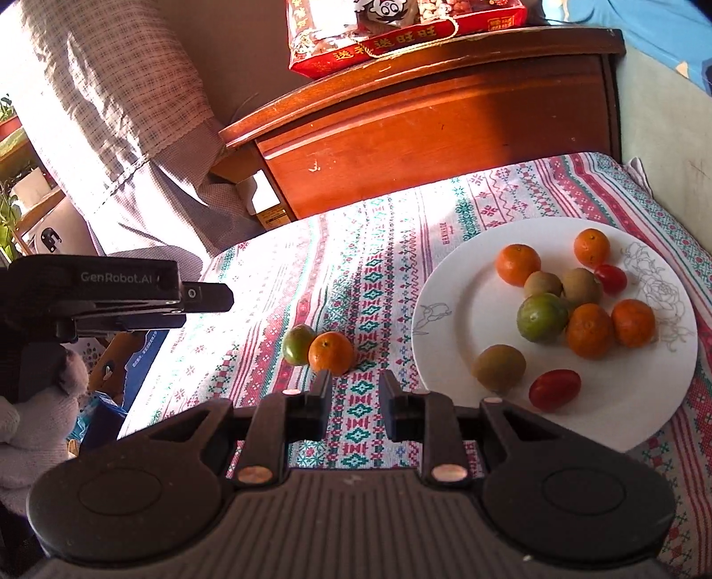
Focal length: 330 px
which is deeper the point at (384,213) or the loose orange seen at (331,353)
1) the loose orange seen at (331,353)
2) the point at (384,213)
2)
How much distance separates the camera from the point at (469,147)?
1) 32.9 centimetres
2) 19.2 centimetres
1)
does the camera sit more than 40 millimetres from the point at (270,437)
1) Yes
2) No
1)
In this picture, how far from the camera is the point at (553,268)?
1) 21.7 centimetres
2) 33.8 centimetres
1)
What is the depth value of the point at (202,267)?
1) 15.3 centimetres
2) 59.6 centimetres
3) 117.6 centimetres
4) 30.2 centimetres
2)
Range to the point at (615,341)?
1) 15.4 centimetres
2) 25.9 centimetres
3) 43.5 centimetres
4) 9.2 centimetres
1)
